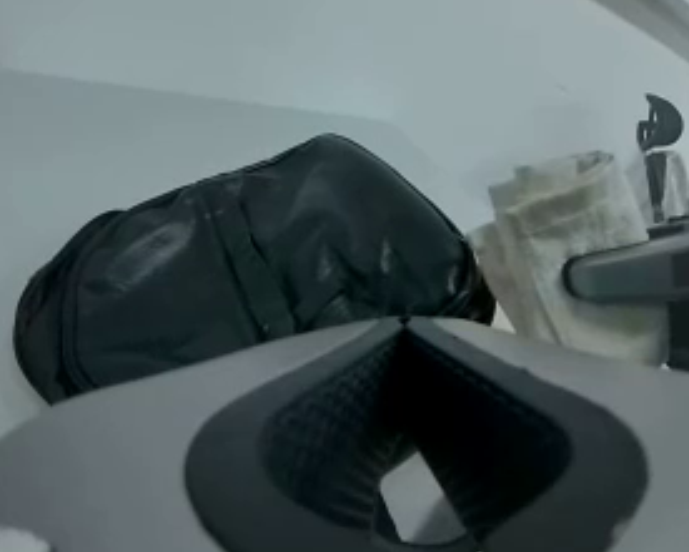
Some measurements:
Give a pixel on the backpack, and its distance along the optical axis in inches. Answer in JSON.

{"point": [241, 259], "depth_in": 12.0}

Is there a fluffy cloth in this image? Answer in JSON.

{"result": false}

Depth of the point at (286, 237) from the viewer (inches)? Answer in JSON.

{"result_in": 11.7}

